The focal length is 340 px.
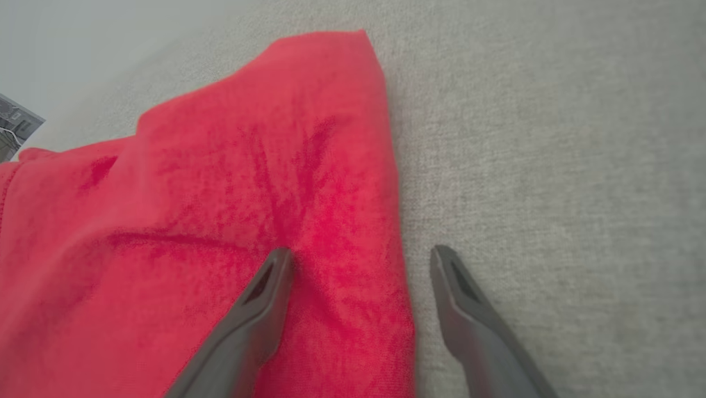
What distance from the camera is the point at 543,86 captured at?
0.10m

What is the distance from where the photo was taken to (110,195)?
138 millimetres

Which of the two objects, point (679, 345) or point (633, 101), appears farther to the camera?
point (633, 101)

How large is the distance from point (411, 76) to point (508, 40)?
33mm

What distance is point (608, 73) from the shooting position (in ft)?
0.30

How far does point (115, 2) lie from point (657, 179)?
81.6 cm

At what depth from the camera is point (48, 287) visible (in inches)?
4.58

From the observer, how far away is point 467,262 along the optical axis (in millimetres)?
84

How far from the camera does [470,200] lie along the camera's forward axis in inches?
3.61

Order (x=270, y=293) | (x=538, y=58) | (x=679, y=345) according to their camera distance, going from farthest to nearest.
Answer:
(x=538, y=58)
(x=270, y=293)
(x=679, y=345)

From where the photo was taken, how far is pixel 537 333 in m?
0.07

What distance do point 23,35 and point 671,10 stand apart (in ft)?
3.41

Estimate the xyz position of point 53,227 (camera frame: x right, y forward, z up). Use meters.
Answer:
(-0.125, 0.141, -0.012)

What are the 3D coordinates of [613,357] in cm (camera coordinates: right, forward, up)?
(5.0, 6.2, -3.0)

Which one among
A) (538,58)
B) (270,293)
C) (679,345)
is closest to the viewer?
(679,345)

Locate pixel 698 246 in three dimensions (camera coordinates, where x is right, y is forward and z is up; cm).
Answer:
(6.8, 6.4, -0.9)

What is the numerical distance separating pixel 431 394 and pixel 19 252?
171 millimetres

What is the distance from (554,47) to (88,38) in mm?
894

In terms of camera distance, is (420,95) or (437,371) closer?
(437,371)

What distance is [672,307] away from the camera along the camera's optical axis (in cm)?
6.1

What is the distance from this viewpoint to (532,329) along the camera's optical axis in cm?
7.0

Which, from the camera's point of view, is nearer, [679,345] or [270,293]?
[679,345]

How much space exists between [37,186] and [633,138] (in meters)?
0.22
